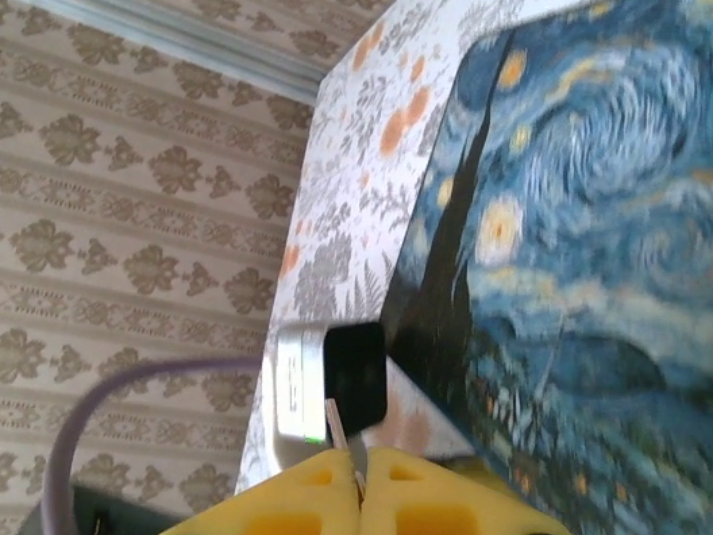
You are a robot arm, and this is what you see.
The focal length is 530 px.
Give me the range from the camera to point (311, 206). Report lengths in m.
0.631

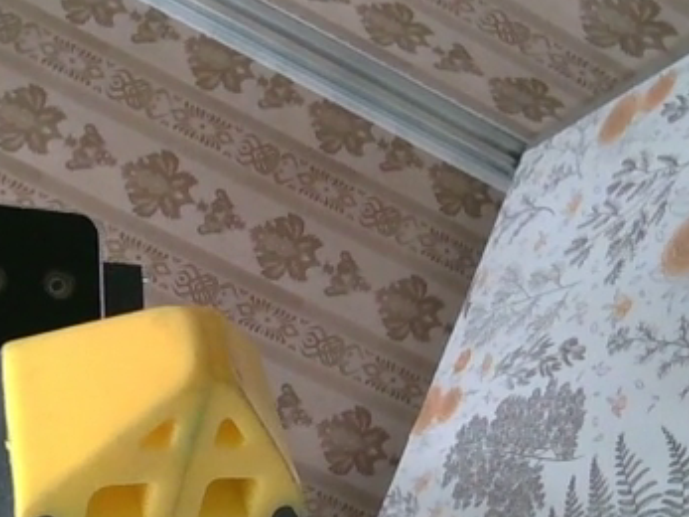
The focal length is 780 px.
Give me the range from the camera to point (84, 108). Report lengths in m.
0.722

